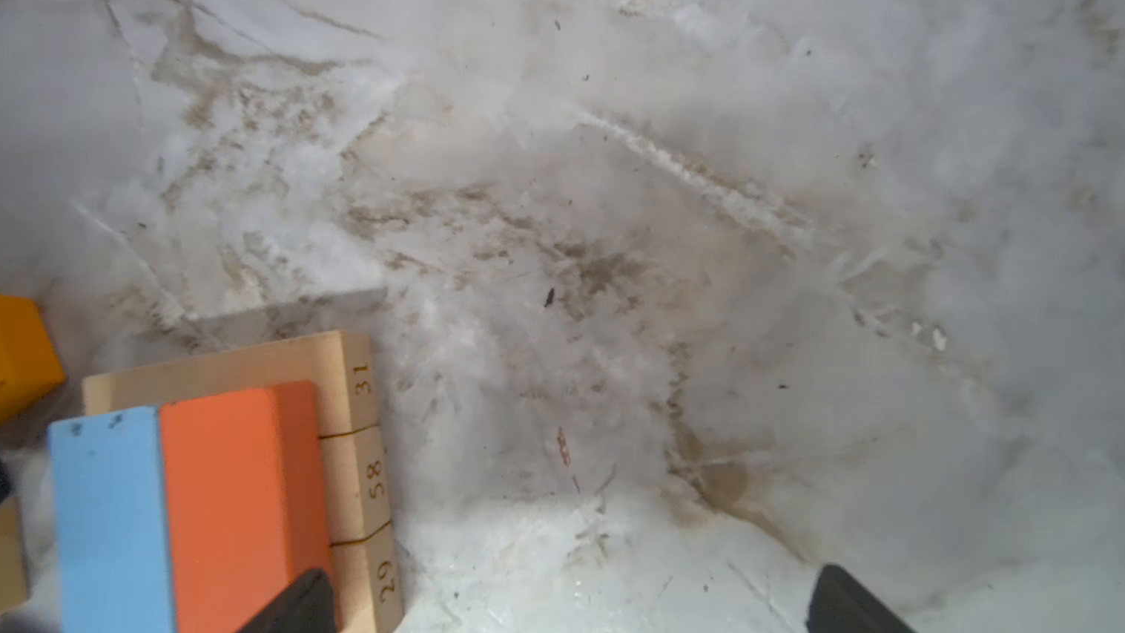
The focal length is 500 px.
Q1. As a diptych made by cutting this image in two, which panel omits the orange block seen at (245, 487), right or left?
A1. right

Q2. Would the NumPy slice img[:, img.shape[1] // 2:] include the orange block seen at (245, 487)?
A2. no

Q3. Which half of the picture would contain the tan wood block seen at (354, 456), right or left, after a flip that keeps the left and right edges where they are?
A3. left

